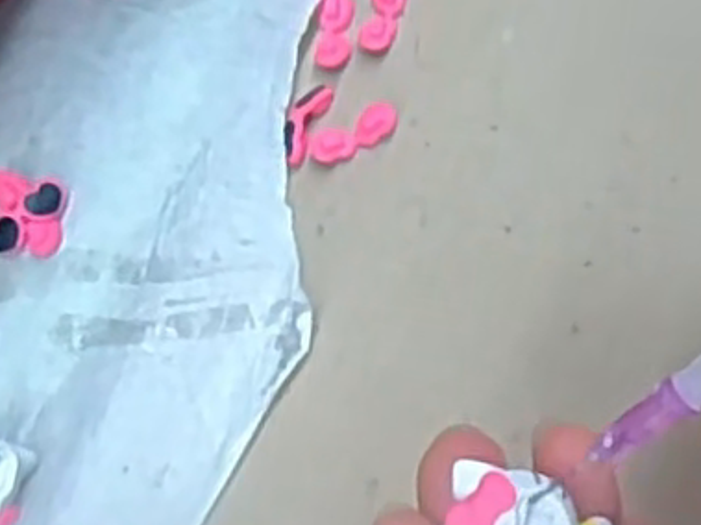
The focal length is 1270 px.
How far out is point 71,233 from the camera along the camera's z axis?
338 millimetres

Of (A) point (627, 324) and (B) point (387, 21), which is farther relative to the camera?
(B) point (387, 21)

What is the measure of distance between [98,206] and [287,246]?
5.0cm

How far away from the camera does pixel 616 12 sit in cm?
34.5

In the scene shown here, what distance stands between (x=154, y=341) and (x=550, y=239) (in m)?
0.11

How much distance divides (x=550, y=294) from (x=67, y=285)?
0.12 meters

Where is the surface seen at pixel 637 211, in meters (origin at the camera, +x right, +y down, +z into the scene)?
(0.074, -0.013, 0.324)

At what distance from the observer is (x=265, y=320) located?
1.099 ft

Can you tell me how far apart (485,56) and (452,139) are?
0.03 m

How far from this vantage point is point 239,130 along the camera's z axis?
0.34 metres

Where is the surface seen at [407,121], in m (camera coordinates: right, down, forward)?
(0.016, -0.038, 0.343)

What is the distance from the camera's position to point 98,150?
1.121 ft

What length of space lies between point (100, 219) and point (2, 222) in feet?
0.08

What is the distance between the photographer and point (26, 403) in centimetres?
32.8

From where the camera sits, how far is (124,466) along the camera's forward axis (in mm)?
330

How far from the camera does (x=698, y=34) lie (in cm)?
33.7

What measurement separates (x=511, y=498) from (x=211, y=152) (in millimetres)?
178

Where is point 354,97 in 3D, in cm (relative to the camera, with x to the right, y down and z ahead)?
(0.1, -4.5, 34.7)

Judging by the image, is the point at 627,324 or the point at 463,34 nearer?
the point at 627,324

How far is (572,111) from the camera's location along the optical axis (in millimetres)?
337
